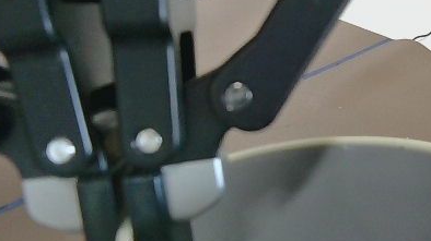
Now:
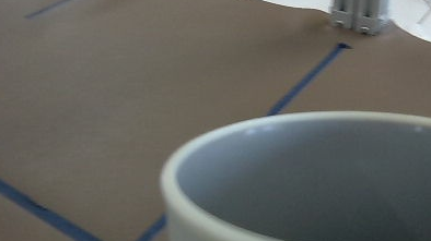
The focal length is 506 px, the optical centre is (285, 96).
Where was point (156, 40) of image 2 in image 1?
out of view
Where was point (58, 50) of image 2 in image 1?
[342, 119]
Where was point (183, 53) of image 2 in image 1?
out of view
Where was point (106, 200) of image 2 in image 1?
out of view
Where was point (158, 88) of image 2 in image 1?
out of view
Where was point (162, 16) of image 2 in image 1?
out of view
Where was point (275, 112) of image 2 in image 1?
out of view
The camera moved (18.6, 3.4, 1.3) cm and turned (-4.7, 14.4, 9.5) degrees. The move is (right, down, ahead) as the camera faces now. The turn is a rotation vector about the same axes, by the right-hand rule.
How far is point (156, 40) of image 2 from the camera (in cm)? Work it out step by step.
In image 1: out of view, so can't triangulate
Depth by eye ≈ 62.0 cm
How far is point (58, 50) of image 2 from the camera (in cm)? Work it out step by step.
In image 1: (342, 119)
Lens distortion: small
With the camera's turn undone = (342, 119) rotated by (4.7, -14.4, -9.5) degrees = (214, 78)
Disparity in x = 214 - 58 = 156 px
Pixels from centre = 214 - 285 = -71 px
Depth = (focal length · move right - pixels from centre · move ahead) / disparity = (506 · 18.6 - (-71) · 1.3) / 156 = (9411.6 - (-92.3)) / 156 = 9503.9 / 156 = 60.9 cm
